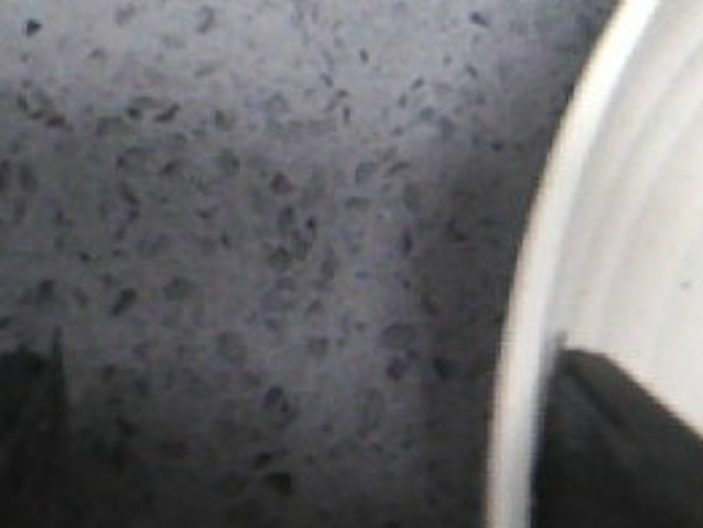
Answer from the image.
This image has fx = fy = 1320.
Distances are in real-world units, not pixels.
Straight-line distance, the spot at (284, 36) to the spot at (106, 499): 2.0 in.
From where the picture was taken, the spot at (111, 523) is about 5.0 in away.
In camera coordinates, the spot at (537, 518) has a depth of 4.6 in.
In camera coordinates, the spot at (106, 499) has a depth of 5.0 in.
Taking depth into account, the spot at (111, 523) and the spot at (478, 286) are 1.8 in apart.
